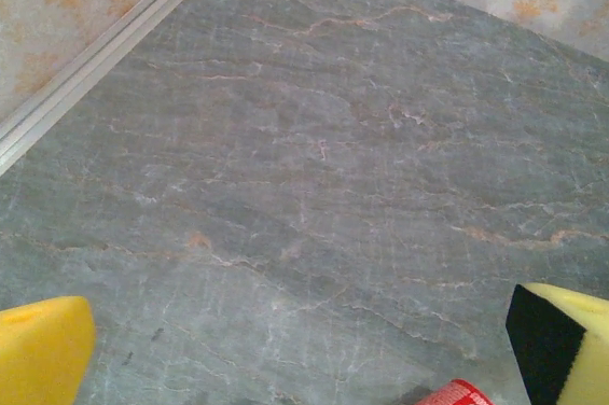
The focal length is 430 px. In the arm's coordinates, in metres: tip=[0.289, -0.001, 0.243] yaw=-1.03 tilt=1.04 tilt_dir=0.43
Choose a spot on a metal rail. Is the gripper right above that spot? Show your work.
Metal rail: at (83, 74)
Going straight down, the gripper lands at: (246, 386)
Offset right in the picture ≈ -0.178 m
Offset up in the picture ≈ 0.275 m
Picture right, in the arm's axes = (cos(yaw), sin(yaw)) = (cos(-1.03), sin(-1.03)) = (0.515, -0.857)
Picture up, in the arm's axes = (-sin(yaw), cos(yaw)) = (0.857, 0.515)
Move = offset right × picture right + offset up × picture up = -0.178 × (0.515, -0.857) + 0.275 × (0.857, 0.515) = (0.144, 0.294) m
Target = tip + move = (0.289, -0.001) + (0.144, 0.294) = (0.433, 0.293) m
Distance to move = √(0.144² + 0.294²) = 0.327 m
Lined up (within 0.02 m)? 0.327 ≥ 0.02, so no
